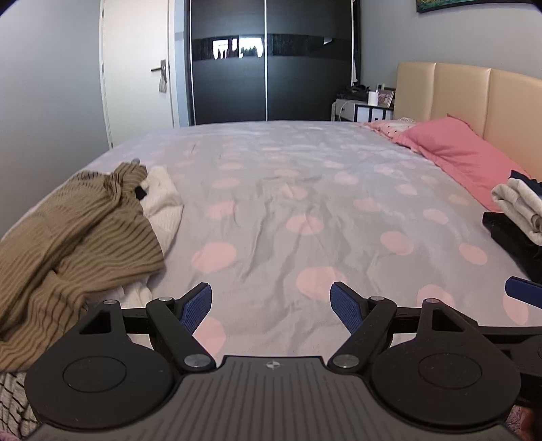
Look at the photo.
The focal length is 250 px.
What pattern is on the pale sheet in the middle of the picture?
It has rows of large, faint pinkish dots.

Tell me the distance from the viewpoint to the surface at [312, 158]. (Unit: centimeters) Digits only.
84.3

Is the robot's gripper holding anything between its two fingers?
No, nothing

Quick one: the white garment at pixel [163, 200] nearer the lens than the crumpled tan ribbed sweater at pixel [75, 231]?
no

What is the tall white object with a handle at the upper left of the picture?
A door

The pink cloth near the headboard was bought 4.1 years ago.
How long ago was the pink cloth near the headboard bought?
4.1 years ago

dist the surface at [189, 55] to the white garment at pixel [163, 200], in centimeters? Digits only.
232.8

